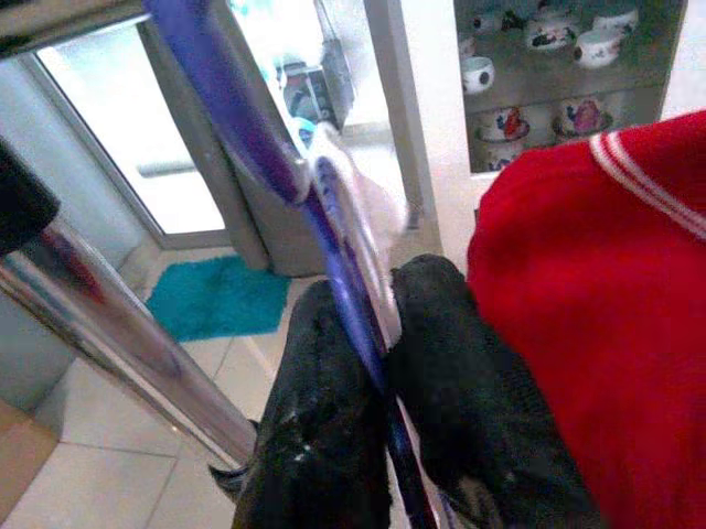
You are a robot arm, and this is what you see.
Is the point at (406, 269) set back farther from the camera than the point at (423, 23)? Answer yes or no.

no

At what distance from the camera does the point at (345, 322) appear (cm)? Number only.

6.8

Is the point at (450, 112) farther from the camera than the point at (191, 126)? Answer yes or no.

no

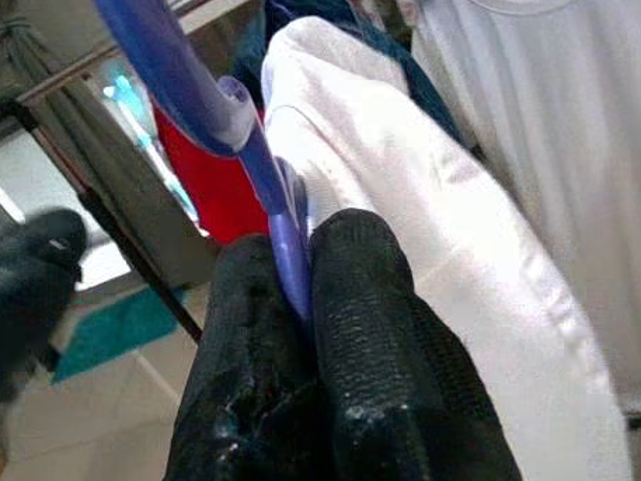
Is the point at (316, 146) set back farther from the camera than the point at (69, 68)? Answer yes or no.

no

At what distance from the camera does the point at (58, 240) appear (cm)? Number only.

12.6

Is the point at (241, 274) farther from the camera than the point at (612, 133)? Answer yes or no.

no

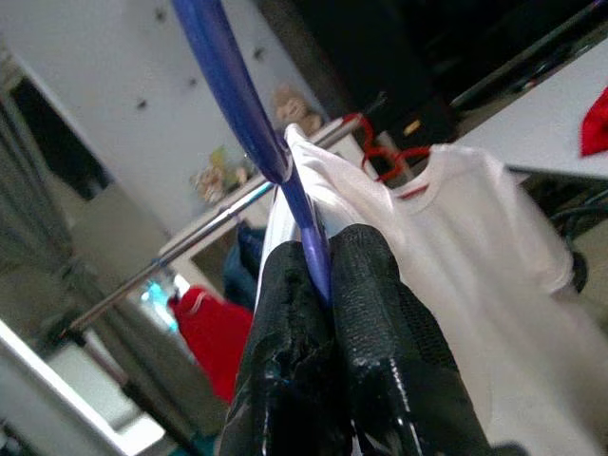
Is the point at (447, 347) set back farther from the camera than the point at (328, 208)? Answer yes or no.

no

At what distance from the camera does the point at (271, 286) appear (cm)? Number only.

7.3

